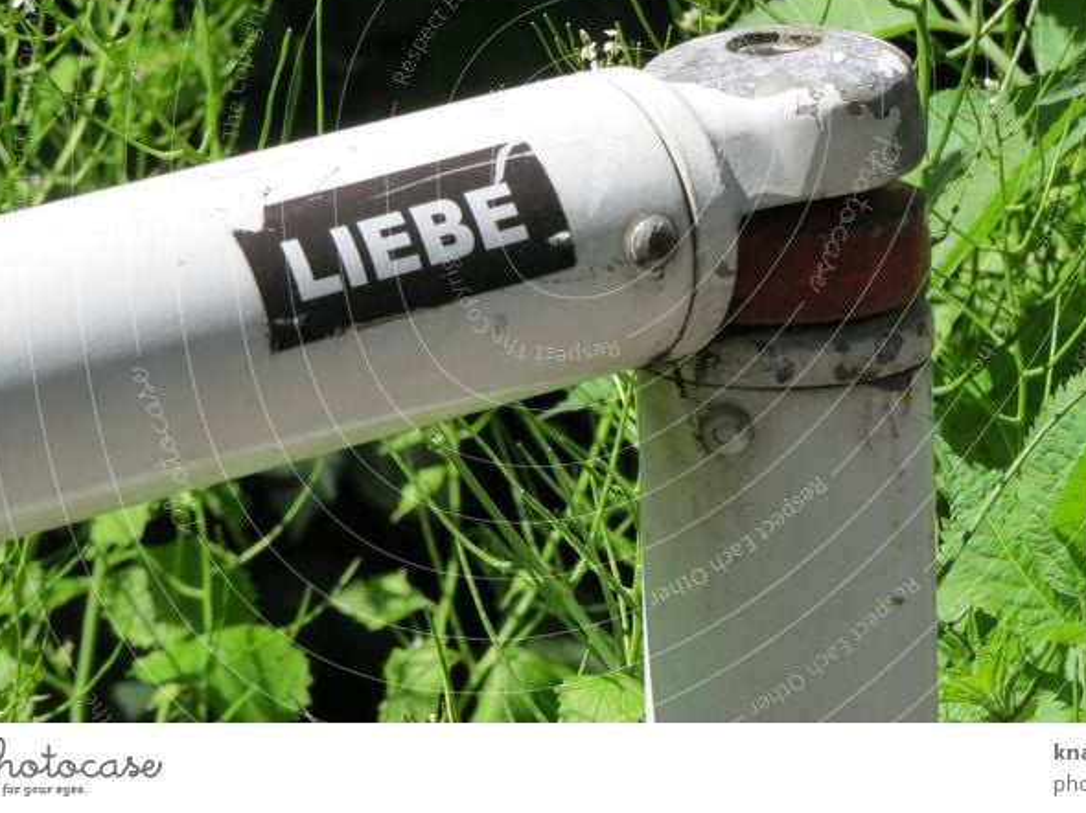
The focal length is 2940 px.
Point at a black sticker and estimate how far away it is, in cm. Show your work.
Location: (407, 241)
Opposite edges: (256, 282), (558, 201)
Apparent size = √((558 - 256)² + (282 - 201)²) = 313 px
Actual size ≈ 7.4 cm
Depth = focal length · actual size / apparent size = 2940 · 7.4 / 313 = 69.5 cm
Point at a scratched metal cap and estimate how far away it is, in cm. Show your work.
Location: (801, 107)
Opposite edges: (646, 67), (923, 140)
Apparent size = √((923 - 646)² + (140 - 67)²) = 286 px
Actual size ≈ 7.1 cm
Depth = focal length · actual size / apparent size = 2940 · 7.1 / 286 = 73.0 cm
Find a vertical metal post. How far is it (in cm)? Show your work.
Location: (799, 477)
Opposite edges: (766, 720), (904, 124)
Apparent size = √((904 - 766)² + (720 - 124)²) = 612 px
Actual size ≈ 15.8 cm
Depth = focal length · actual size / apparent size = 2940 · 15.8 / 612 = 75.9 cm
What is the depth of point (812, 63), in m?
0.739
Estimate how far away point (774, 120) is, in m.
0.722
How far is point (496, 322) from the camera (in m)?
0.699
